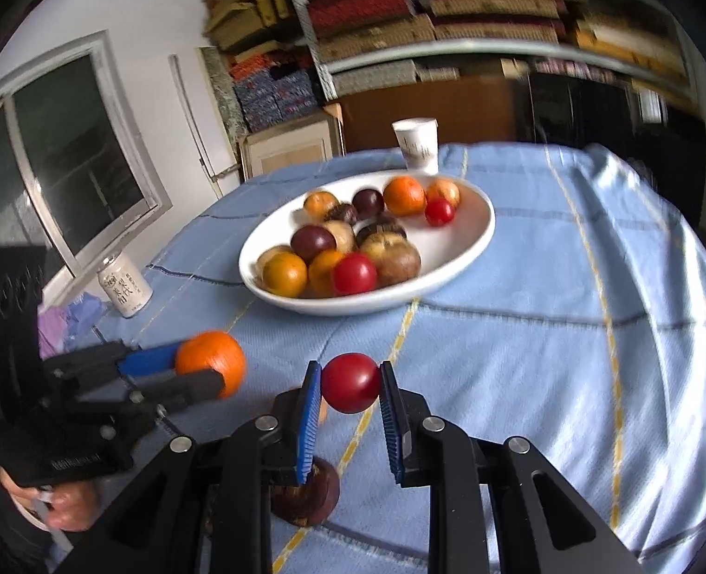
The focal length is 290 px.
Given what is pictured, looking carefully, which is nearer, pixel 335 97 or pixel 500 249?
pixel 500 249

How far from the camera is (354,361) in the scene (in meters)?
0.118

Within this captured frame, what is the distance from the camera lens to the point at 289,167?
2.169 ft

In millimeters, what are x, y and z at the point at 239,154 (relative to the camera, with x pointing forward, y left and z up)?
(1469, 670, 791)

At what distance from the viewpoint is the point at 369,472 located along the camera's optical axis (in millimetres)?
129

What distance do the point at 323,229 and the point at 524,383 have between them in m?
0.190

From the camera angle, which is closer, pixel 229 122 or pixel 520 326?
pixel 520 326

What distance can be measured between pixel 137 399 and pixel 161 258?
0.445m

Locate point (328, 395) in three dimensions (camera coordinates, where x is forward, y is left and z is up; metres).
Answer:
(0.115, 0.010, -0.046)

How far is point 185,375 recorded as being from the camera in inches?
4.77

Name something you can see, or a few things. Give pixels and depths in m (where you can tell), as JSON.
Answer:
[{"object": "white paper cup", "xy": [417, 144], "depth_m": 0.396}, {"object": "white can", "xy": [124, 283], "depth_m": 0.305}, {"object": "brown fruit", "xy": [310, 497], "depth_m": 0.108}, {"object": "white bowl", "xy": [477, 234]}, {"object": "small red tomato", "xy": [352, 383], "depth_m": 0.112}]

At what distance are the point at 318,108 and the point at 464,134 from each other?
28.90 inches

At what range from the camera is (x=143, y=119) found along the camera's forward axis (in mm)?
926

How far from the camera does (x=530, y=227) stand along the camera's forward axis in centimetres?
25.5

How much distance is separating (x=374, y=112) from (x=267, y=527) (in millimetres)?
1372

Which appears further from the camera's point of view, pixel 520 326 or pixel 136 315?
pixel 136 315

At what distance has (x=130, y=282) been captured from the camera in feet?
1.025

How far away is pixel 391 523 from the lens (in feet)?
0.341
